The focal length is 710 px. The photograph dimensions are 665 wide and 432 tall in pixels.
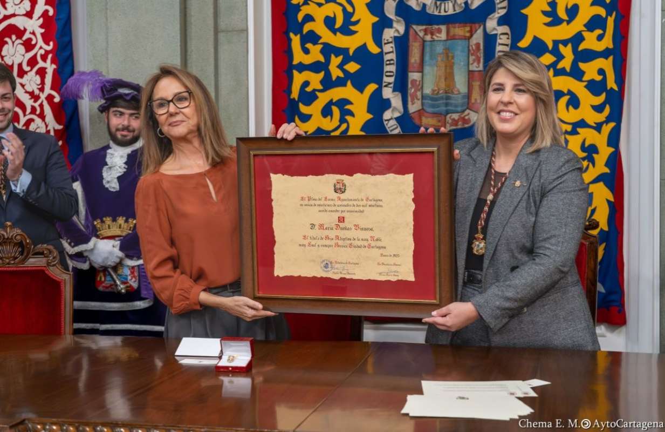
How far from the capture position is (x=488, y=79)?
2.46m

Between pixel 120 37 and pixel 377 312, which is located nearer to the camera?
pixel 377 312

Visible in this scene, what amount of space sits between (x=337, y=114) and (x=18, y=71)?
71.2 inches

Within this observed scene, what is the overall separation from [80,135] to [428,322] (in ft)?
8.40

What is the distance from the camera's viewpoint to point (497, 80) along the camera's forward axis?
2395mm

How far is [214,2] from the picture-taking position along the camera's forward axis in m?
3.83

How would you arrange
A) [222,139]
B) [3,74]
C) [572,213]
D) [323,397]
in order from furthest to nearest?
[3,74] > [222,139] > [572,213] > [323,397]

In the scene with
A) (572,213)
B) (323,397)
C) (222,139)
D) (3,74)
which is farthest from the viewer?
(3,74)

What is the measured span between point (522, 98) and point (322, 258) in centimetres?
85

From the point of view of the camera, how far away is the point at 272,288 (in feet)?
7.91

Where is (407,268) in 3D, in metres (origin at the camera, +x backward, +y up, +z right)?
(-2.28, -0.17, 0.24)

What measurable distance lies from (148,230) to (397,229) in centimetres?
88

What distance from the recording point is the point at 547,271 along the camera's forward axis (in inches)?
86.6

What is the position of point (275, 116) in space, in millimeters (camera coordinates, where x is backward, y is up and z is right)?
(-3934, 552, -317)

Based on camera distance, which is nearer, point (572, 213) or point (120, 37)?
point (572, 213)

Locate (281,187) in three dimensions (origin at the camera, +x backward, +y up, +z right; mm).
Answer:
(-2416, 97, -175)

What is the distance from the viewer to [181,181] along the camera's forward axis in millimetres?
2527

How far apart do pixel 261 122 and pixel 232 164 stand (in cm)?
131

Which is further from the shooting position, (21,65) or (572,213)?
(21,65)

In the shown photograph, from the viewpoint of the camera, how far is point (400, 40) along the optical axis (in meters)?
3.74

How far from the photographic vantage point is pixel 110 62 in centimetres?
388

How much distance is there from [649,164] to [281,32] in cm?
205

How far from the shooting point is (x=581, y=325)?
2.27 metres
